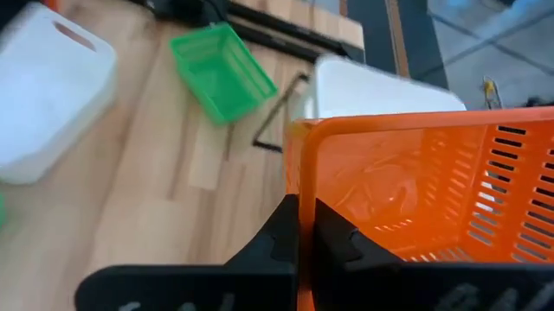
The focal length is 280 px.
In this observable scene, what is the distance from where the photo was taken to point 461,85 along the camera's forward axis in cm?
245.1

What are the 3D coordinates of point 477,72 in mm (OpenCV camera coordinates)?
(1903, -801, 2623)

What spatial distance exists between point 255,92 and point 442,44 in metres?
2.843

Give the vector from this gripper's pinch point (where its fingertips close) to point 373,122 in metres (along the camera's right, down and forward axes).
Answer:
(0.017, -0.028, -0.029)

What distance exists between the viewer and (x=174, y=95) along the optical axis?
0.446 meters

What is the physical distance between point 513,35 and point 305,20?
379.2 cm

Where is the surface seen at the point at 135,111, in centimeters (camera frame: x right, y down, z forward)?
(-20.7, -6.7, 41.4)

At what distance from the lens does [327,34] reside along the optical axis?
627mm

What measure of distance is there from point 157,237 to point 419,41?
2.831 metres

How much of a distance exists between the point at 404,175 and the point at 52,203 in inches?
15.22

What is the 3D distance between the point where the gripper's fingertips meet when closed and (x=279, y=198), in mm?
340

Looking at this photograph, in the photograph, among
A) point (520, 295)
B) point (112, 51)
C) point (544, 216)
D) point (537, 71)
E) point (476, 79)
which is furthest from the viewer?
point (537, 71)

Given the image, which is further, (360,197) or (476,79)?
(476,79)

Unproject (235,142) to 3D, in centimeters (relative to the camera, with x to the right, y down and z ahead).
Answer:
(-6.4, -2.4, 45.4)

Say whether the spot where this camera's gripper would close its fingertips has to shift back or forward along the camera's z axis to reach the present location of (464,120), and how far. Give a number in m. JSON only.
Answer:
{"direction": "back", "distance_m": 0.022}

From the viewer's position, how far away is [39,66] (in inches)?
13.03

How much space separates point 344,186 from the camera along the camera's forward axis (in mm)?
169

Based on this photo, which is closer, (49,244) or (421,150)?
(421,150)

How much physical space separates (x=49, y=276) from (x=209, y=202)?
0.195 metres

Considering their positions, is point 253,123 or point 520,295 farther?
point 253,123

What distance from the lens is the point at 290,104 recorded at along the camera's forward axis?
0.523 meters

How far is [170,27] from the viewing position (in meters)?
0.492

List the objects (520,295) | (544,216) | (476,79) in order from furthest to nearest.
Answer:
(476,79), (544,216), (520,295)

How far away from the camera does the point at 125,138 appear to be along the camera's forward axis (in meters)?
0.394

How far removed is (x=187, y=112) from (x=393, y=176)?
0.351 metres

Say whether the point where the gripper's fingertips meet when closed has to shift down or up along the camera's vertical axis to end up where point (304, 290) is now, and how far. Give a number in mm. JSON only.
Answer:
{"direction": "down", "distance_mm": 23}

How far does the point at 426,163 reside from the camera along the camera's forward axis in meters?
0.179
